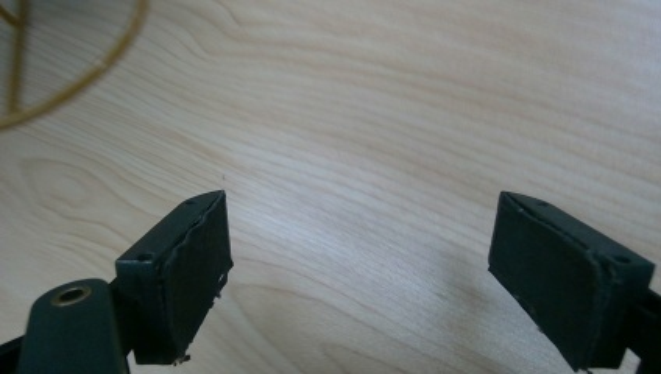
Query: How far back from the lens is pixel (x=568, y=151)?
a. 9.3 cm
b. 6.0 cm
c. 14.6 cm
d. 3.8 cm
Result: c. 14.6 cm
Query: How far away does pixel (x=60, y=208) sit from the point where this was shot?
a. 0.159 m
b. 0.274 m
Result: a. 0.159 m
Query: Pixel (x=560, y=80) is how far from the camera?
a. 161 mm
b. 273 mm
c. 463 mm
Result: a. 161 mm
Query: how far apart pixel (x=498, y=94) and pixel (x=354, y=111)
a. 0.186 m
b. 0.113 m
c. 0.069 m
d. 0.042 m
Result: c. 0.069 m
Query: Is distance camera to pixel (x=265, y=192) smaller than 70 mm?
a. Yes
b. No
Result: b. No
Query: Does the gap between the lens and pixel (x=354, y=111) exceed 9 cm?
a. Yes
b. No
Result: a. Yes
